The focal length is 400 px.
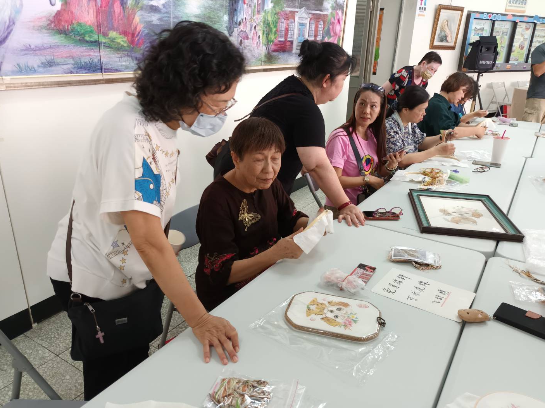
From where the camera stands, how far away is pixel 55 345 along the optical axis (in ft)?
6.58

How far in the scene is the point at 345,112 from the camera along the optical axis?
468 cm

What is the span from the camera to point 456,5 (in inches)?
248

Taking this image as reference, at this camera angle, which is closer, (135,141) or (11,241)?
(135,141)

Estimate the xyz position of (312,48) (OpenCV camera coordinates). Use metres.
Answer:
(0.18, -0.71, 1.82)

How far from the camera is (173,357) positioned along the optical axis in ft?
2.98

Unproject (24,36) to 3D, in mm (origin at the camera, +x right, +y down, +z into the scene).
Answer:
(-1086, -734, 1746)

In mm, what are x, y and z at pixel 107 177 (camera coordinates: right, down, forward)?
(-370, -59, 892)

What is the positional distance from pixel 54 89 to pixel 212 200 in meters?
1.18

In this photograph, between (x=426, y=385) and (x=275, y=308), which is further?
(x=275, y=308)

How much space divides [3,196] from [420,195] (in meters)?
1.99

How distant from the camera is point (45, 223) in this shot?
2.07 metres

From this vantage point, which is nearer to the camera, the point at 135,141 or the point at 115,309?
the point at 135,141

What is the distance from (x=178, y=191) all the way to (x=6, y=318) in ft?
4.14

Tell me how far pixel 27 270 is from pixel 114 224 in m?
1.37

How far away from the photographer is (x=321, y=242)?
151 cm

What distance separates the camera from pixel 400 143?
9.08 ft

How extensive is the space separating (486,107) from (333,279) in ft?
26.5

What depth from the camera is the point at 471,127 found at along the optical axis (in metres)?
3.55

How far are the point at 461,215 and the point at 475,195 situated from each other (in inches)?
12.1

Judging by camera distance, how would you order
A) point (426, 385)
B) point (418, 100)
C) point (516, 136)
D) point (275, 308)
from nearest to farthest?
1. point (426, 385)
2. point (275, 308)
3. point (418, 100)
4. point (516, 136)

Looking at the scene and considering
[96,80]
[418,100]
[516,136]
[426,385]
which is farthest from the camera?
[516,136]

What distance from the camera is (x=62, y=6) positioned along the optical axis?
1844mm
